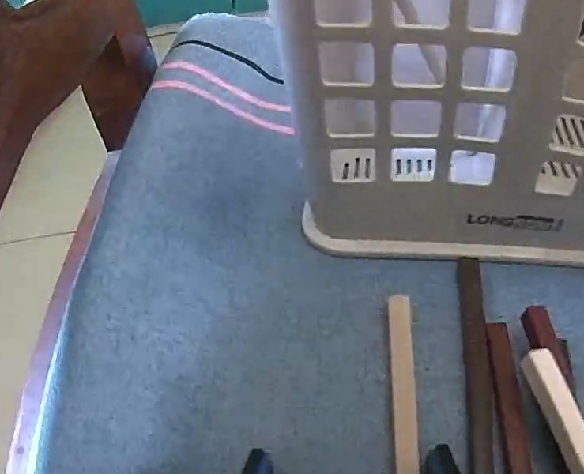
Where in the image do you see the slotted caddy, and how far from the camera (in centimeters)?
[495,70], 11.1 centimeters

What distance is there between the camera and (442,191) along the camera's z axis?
5.69 inches

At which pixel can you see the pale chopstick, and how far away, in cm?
(405, 465), 11.3 cm

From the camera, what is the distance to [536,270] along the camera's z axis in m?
0.154

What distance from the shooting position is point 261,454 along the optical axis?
11.1 centimetres

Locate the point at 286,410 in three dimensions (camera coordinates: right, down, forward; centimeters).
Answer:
(-0.2, 4.8, 12.9)

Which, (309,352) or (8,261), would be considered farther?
(8,261)

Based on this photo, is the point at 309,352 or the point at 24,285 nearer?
the point at 309,352

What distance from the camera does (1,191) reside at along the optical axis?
120 millimetres

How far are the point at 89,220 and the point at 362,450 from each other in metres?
0.157

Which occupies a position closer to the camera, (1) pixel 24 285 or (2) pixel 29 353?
(2) pixel 29 353

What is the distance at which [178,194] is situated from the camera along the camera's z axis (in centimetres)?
16.6

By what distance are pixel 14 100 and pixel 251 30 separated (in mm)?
138

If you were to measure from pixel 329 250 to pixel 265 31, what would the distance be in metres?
0.138

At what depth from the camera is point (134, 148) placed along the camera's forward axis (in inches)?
6.77

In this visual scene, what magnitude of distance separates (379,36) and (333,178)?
0.165 feet

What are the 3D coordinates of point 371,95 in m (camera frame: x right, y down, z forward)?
(0.020, -0.038, 0.124)

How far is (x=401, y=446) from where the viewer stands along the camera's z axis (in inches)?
4.57

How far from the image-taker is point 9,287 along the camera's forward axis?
78.8cm
